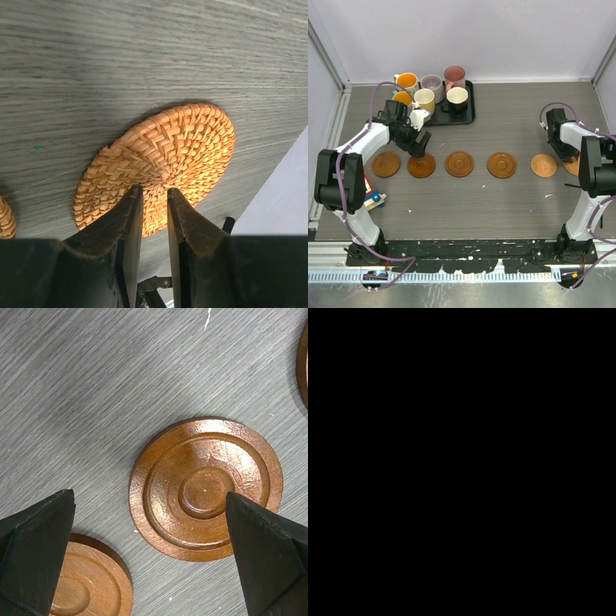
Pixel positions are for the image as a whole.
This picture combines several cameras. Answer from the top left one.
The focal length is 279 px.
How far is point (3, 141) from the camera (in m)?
0.096
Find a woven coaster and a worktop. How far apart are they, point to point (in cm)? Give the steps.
Woven coaster: pixel (166, 154), depth ≈ 13.8 cm
Worktop: pixel (82, 58), depth ≈ 9.2 cm
Offset across the image ≈ 4.3 cm
Depth offset = 13.8 - 9.2 = 4.6 cm
Total distance = √(offset across the image² + depth offset²) = √(4.3² + 4.6²) = 6.3 cm
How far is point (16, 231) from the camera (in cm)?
12.9
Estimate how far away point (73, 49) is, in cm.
8.8
